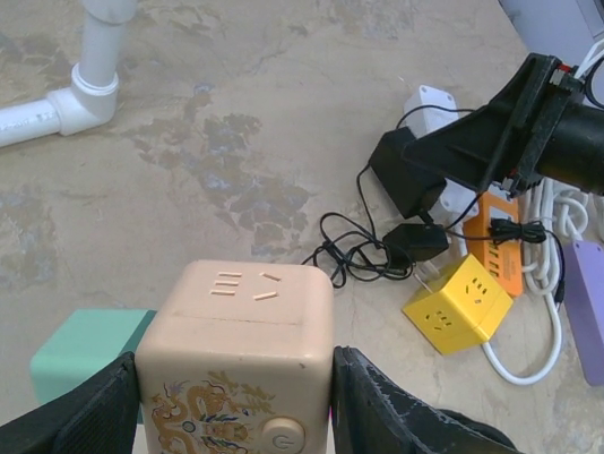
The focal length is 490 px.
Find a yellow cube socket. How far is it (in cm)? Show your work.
Pixel: (457, 310)
Endpoints: (427, 339), (494, 277)
Size in pixels = √((494 − 427)² + (339 − 277)²) = 91 px
True size ≈ 7.8 cm
Distance = focal length × true size ÷ size in pixels = 490 × 7.8 ÷ 91 = 42.0 cm
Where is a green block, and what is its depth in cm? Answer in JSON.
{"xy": [101, 333], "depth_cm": 15.5}
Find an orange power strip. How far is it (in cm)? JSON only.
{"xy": [500, 257], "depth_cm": 48.2}
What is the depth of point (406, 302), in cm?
45.7
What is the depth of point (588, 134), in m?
0.330
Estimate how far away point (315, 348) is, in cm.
13.3
